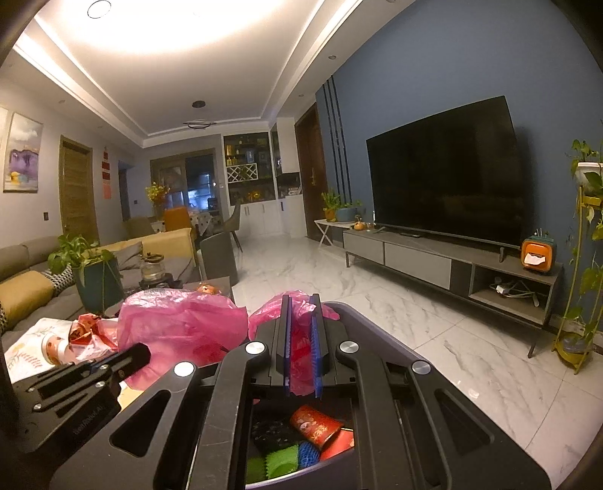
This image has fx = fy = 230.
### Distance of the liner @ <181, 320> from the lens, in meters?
It's 0.137 m away.

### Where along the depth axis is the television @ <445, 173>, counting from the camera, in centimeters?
The television @ <445, 173> sits about 127.4 cm away.

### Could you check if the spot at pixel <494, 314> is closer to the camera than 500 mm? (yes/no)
No.

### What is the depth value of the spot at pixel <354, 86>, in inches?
The spot at pixel <354, 86> sits about 83.3 in away.

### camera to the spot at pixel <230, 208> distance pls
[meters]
I'd estimate 4.636 m.

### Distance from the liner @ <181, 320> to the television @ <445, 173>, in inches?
Approximately 64.3 in.

